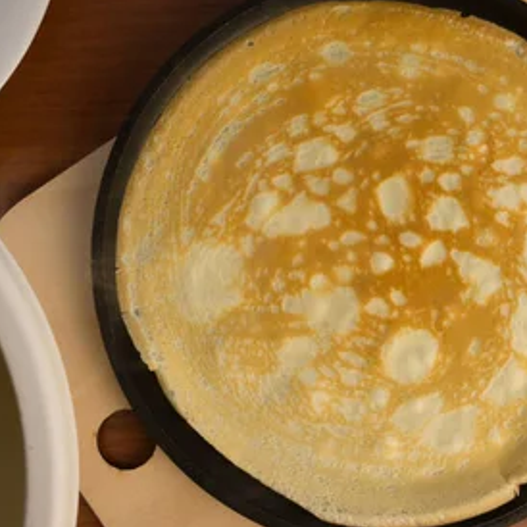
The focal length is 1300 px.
The golden brown pancake near (383, 260) to the surface at (277, 404), how far (millimeters)? Just the number.
69
Looking at this photo, what's the depth of the golden brown pancake near (383, 260) (millimeters)? Just the number.
481
For this image, determine the depth of the surface at (424, 387). Measure in millimeters. Just the number.
488
